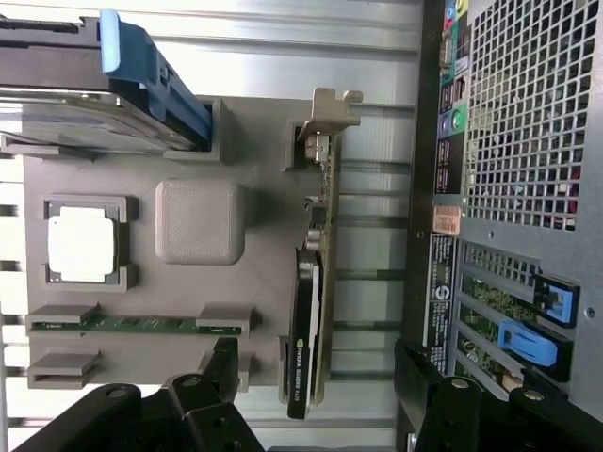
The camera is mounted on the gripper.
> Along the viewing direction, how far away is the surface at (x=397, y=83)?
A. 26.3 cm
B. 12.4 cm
A
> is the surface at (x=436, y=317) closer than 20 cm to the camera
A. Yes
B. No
B
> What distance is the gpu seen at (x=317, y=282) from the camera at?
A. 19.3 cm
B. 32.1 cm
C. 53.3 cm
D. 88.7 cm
A
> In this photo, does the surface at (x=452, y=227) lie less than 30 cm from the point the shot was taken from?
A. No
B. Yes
B
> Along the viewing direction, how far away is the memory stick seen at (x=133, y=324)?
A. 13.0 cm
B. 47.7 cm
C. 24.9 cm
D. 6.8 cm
C
